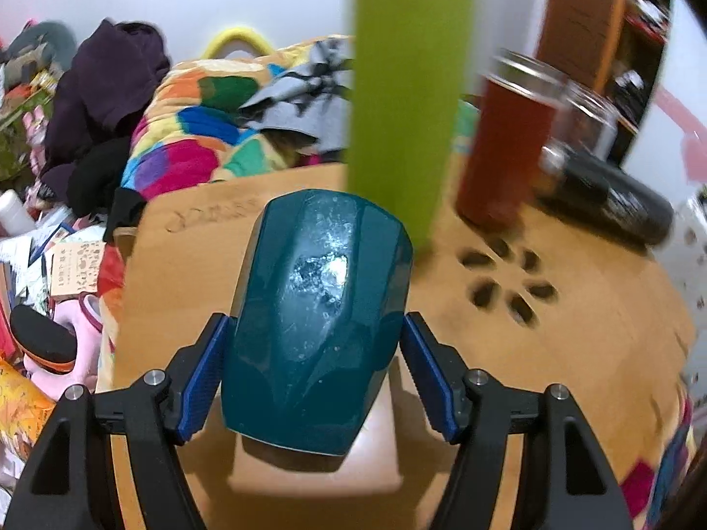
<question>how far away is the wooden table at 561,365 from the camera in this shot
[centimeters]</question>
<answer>12.2</answer>
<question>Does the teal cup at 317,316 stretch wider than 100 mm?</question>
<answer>no</answer>
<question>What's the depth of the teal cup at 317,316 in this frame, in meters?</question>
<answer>0.087</answer>
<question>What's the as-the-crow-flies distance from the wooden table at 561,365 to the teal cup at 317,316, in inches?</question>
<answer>6.2</answer>
